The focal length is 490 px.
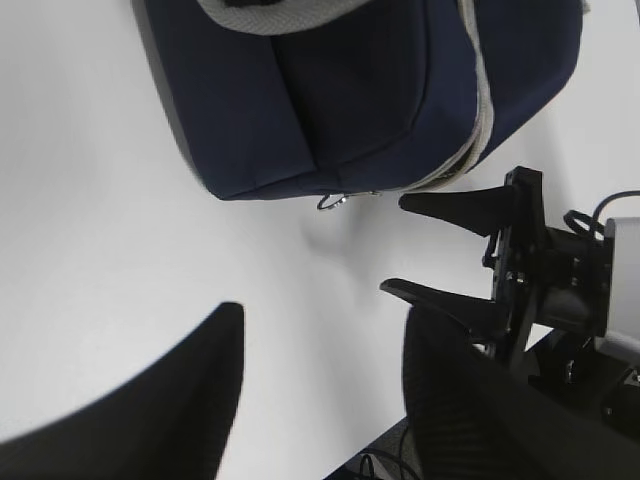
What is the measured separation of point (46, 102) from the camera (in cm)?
28.8

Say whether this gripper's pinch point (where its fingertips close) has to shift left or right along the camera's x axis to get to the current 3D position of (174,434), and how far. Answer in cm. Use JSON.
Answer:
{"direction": "left", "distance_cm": 2.3}

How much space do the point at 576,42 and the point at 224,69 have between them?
0.562 ft

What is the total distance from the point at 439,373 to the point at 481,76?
150 mm

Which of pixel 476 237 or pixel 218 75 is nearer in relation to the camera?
pixel 218 75

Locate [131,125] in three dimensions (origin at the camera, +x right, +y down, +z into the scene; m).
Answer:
(-0.119, -0.062, 0.312)

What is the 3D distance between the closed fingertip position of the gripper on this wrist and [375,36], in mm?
122

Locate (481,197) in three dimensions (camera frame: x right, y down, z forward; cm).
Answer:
(10.2, -1.6, 31.1)

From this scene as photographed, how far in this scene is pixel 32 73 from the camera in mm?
285

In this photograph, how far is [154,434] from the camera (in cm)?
6.5

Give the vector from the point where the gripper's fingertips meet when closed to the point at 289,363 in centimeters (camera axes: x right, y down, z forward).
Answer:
(-2.5, 7.2, 24.4)

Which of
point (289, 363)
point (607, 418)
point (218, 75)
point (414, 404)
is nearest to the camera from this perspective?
point (414, 404)

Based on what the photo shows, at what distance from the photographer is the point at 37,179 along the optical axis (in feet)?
0.932

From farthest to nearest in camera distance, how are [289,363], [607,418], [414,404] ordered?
[607,418], [289,363], [414,404]

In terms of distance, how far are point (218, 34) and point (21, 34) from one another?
0.407 feet

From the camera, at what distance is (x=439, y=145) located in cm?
21.4

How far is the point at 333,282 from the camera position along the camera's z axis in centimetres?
38.7

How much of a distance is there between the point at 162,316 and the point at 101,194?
85mm

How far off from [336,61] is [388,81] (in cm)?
2.7

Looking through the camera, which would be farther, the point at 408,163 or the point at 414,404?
the point at 408,163

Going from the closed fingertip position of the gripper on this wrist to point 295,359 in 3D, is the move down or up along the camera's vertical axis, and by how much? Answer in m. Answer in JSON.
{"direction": "down", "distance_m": 0.070}

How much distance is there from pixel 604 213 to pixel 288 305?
0.432 m

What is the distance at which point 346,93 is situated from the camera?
0.209 meters

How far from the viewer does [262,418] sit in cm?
35.1

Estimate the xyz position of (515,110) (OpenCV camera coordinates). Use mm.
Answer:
(91, -53, 232)

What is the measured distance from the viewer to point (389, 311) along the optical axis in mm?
416

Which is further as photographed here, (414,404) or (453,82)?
(453,82)
